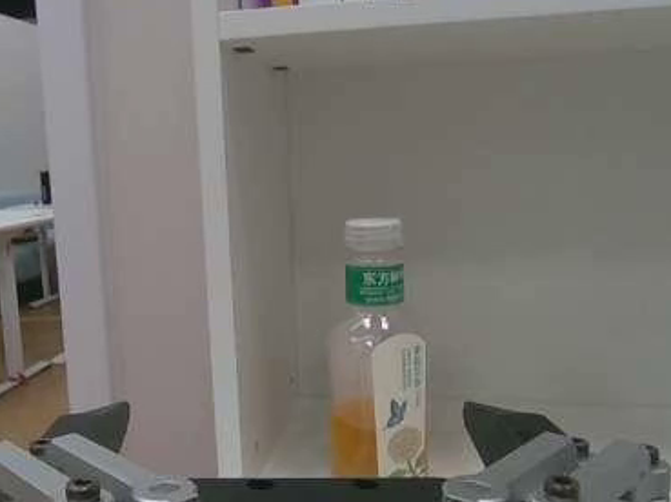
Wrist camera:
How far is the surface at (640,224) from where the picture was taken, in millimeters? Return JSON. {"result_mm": 672}
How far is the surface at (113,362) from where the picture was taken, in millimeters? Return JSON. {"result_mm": 767}
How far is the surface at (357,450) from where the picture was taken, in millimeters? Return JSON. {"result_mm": 499}
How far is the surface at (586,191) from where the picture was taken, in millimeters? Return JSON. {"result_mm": 672}
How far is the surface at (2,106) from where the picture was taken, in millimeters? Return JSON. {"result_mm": 5693}
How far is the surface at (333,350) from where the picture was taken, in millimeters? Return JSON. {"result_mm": 510}
